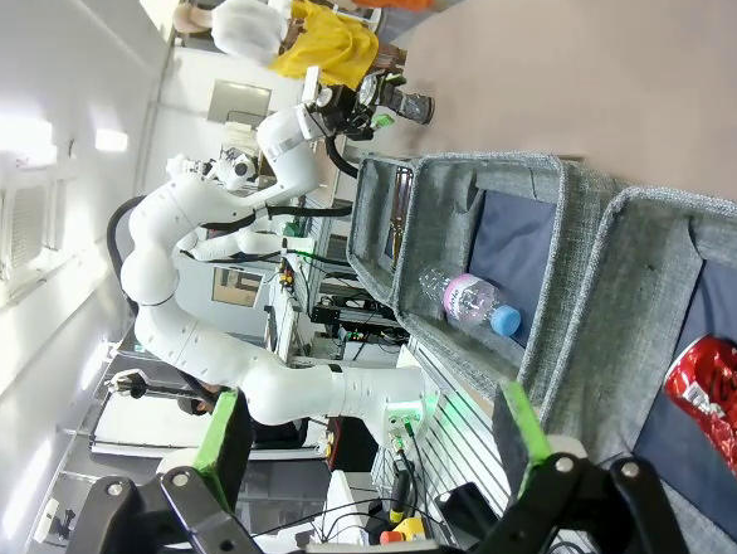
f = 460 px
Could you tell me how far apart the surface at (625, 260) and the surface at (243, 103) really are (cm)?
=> 549.5 centimeters
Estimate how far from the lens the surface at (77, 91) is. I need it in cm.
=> 256.3 centimeters
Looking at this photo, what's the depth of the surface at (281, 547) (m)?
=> 1.096 meters
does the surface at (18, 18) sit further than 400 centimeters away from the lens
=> no
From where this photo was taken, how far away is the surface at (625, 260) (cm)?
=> 29.1 centimeters
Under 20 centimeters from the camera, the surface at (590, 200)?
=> no
